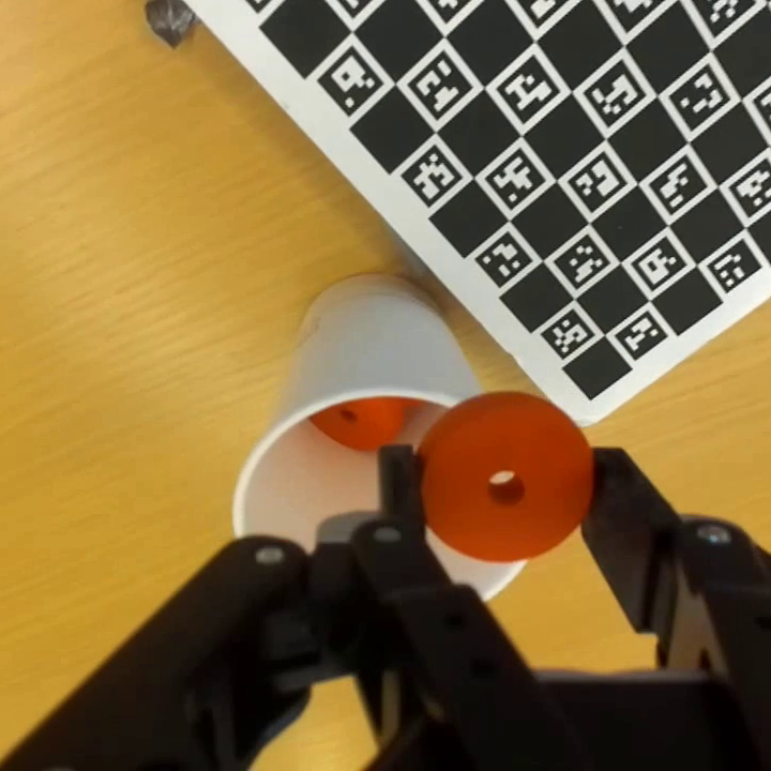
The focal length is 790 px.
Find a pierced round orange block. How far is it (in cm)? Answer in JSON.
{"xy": [504, 453], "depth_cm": 15.6}
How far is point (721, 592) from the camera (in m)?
0.103
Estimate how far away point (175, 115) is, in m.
0.267
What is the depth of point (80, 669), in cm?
41.7
